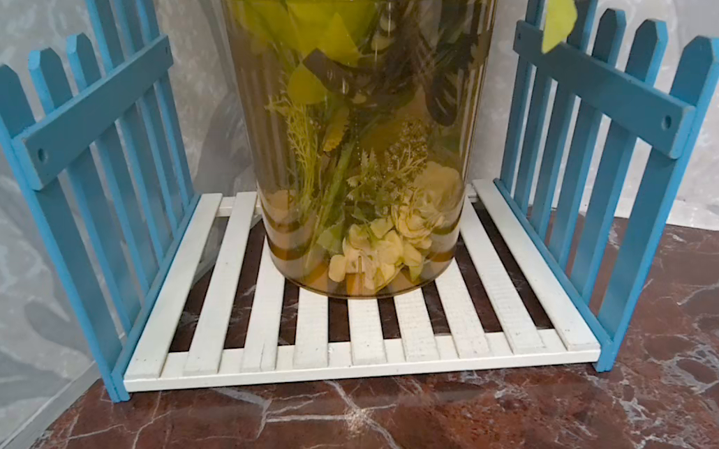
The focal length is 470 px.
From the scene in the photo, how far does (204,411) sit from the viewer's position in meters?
0.254

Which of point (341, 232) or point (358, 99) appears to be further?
point (341, 232)

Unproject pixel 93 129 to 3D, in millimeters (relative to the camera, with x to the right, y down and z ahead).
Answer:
(-137, -45, 245)

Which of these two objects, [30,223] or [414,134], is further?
[30,223]

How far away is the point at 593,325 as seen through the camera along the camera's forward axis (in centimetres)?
27.8

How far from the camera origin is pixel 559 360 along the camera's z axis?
0.884ft

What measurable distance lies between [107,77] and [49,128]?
7.2cm

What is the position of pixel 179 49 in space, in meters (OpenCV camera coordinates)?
(-0.153, -0.138, 0.408)

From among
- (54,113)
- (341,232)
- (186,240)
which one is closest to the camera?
(54,113)

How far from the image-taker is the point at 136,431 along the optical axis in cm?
24.5

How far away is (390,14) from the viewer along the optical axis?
0.733 feet

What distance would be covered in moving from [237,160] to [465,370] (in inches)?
12.39

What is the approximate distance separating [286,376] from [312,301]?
0.056 meters

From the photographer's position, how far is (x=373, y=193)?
0.926 ft

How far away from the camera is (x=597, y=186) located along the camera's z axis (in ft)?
0.900

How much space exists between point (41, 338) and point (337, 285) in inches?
8.07

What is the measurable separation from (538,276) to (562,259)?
0.020m

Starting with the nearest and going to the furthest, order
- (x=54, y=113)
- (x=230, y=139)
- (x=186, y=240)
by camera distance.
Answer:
1. (x=54, y=113)
2. (x=186, y=240)
3. (x=230, y=139)

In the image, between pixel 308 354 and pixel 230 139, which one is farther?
pixel 230 139

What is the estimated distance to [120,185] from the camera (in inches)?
10.95

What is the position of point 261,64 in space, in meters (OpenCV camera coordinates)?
(-0.051, -0.077, 0.251)

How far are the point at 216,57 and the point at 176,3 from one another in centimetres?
5.3

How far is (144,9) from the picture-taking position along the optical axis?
33.6 centimetres
